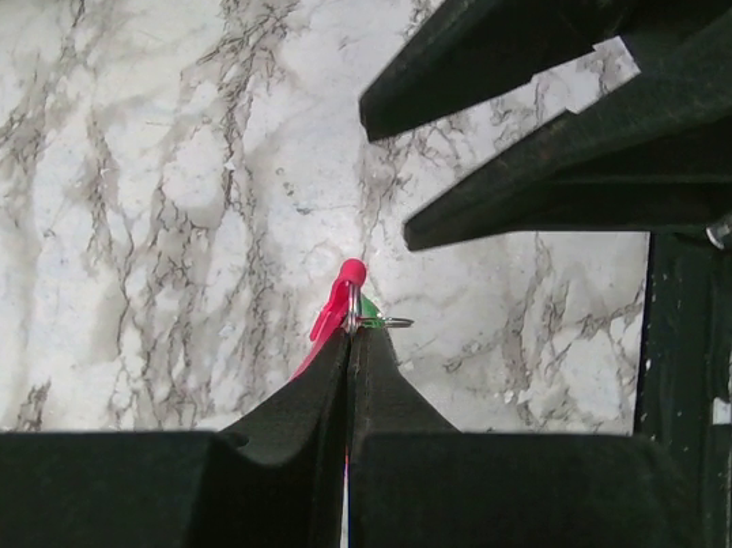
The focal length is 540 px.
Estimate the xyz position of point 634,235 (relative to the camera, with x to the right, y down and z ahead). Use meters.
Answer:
(0.195, -0.028, 0.380)

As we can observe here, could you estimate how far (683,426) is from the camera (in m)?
0.34

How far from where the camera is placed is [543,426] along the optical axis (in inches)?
13.39

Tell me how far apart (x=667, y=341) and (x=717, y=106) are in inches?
12.58

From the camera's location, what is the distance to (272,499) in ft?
0.15

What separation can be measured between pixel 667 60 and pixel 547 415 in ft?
0.96

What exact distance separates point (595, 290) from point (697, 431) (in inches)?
4.38

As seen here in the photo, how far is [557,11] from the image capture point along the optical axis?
0.12 m

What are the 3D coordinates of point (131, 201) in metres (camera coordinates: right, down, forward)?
(-0.167, -0.051, 0.383)

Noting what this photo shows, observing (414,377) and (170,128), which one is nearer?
(414,377)

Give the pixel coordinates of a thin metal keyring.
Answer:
(396,322)

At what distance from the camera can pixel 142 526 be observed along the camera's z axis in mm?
30

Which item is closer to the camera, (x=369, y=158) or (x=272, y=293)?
(x=272, y=293)

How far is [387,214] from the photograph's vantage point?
38.2 centimetres

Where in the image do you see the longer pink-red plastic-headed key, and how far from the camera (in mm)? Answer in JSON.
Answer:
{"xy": [338, 306], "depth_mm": 145}

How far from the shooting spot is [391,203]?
1.263 feet

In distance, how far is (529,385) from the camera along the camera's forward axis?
34.8cm

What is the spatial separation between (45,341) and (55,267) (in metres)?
0.05

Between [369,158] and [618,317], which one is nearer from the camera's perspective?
[618,317]
